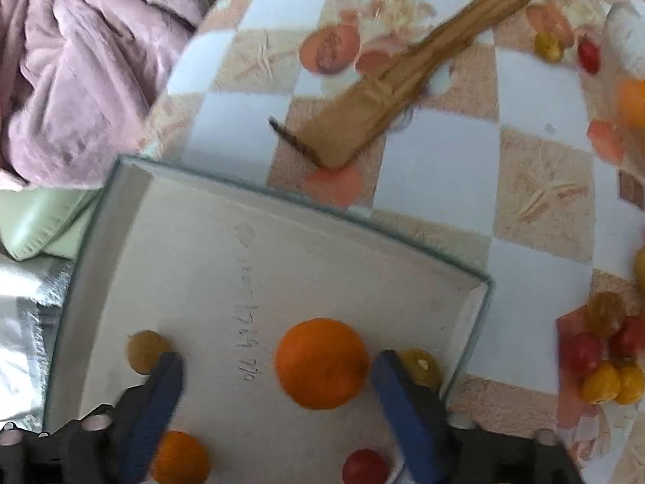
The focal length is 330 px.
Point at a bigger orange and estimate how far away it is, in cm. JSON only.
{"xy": [319, 359], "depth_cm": 12.3}
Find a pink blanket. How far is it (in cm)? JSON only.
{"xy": [113, 22], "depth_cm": 32.7}
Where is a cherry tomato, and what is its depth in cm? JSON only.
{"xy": [364, 469], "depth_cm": 12.2}
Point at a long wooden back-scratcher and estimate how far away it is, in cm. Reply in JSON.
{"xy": [332, 138], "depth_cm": 16.6}
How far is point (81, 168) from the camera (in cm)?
43.7
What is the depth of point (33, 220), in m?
0.483
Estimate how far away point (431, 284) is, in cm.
14.0
